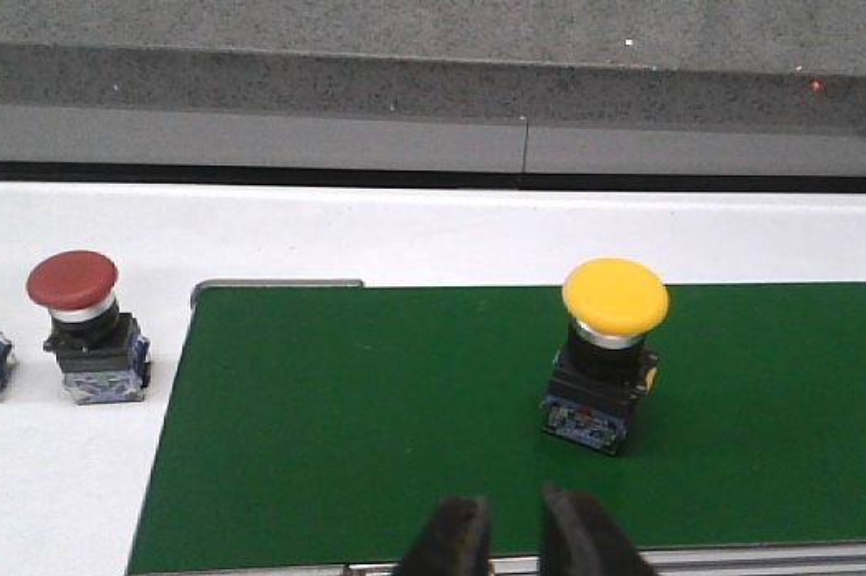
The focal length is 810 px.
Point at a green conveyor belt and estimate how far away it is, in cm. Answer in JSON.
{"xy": [813, 412], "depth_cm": 35.7}
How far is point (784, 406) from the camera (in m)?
0.358
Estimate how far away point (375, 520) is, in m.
0.304
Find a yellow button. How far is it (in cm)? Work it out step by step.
Location: (615, 297)
Opposite edges: (563, 297), (666, 297)
Apparent span = 666 - 563 = 103 px
True span ≈ 3.7 cm
Distance from the camera = focal length × true span / apparent span = 810 × 3.7 / 103 = 29.1 cm
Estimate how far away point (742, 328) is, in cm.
39.0
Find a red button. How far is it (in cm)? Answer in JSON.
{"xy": [73, 280], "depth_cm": 37.4}
